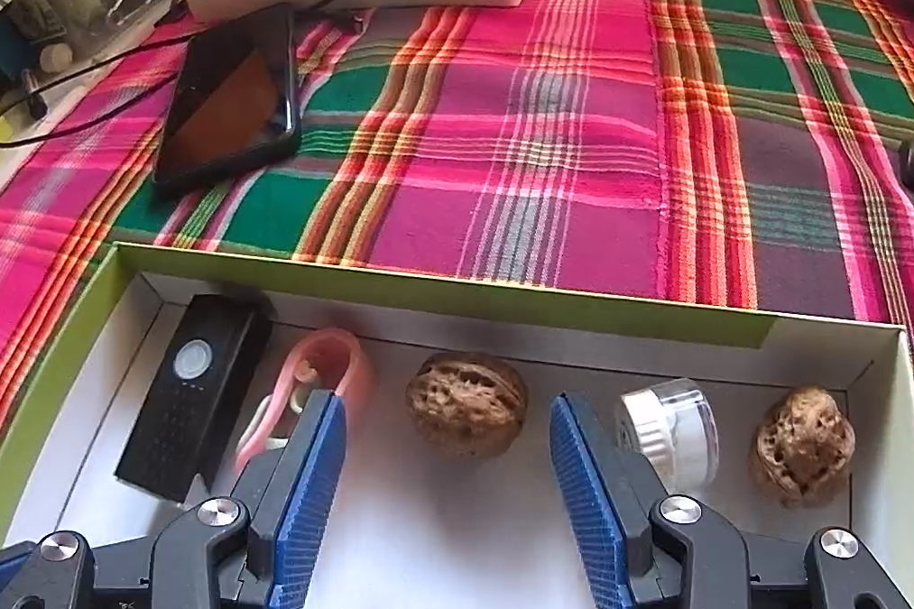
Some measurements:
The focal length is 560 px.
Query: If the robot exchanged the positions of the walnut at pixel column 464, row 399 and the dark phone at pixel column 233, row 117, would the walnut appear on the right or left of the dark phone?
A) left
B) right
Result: A
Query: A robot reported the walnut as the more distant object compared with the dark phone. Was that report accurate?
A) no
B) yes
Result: A
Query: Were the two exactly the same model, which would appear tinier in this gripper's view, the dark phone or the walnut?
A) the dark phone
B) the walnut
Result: A
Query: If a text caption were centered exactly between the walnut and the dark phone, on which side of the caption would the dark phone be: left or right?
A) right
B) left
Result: B
